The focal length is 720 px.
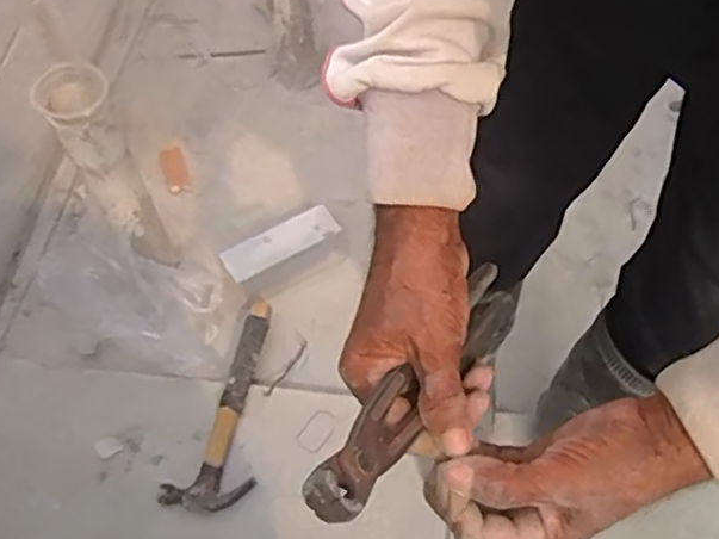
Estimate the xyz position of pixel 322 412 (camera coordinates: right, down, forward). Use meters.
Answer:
(-0.054, 0.224, 1.100)

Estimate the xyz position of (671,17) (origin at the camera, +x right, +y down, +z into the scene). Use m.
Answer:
(0.237, -0.187, 0.556)

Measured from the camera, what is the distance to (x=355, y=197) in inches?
55.19

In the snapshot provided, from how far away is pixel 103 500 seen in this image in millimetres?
1041

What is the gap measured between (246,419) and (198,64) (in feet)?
2.73

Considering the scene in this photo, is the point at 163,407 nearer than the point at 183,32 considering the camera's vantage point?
Yes

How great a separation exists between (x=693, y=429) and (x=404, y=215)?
0.18 metres

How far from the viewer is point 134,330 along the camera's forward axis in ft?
3.54

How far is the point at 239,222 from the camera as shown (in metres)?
1.36

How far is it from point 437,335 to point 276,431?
76.5 centimetres

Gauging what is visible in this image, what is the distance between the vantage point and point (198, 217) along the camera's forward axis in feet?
4.47

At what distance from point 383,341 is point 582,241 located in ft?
3.36

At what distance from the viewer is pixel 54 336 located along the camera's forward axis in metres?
1.25

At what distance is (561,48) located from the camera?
0.58 meters

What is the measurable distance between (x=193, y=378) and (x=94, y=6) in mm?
876

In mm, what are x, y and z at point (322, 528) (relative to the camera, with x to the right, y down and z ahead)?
(-50, 366, 977)

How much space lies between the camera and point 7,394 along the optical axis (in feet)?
3.77

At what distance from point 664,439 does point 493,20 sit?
0.770 feet

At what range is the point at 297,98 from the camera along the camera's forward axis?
60.32 inches
